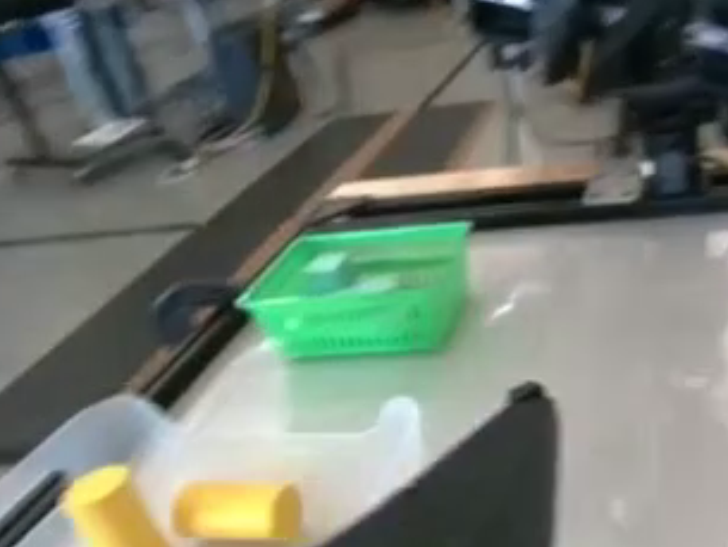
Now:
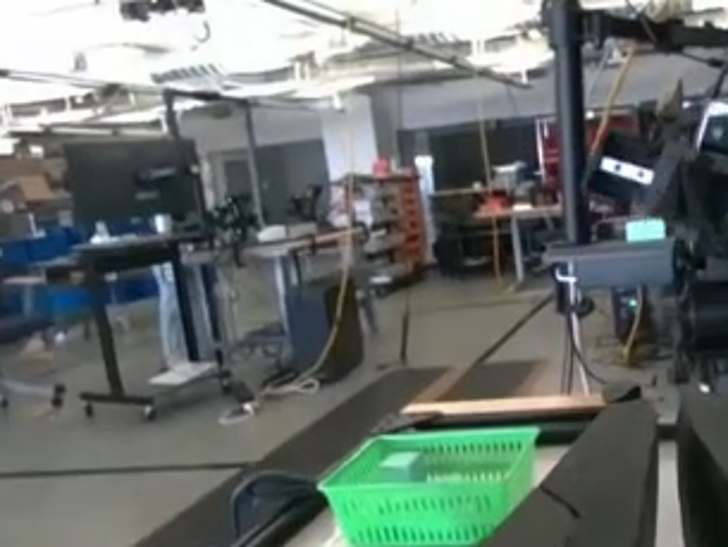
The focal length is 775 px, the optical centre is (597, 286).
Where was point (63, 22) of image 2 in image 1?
out of view
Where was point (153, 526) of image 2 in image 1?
[114, 291]
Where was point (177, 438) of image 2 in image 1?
[120, 200]
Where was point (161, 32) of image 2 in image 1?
out of view
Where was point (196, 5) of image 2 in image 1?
out of view
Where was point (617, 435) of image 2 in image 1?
on the gripper
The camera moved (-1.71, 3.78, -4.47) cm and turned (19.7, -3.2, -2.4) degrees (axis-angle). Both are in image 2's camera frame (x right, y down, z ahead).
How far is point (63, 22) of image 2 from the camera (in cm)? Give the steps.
Same point in image 1: out of view, so can't triangulate
Estimated depth ~ 481.0 cm
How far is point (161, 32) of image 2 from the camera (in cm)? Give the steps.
Same point in image 1: out of view, so can't triangulate
Estimated depth ~ 495.6 cm
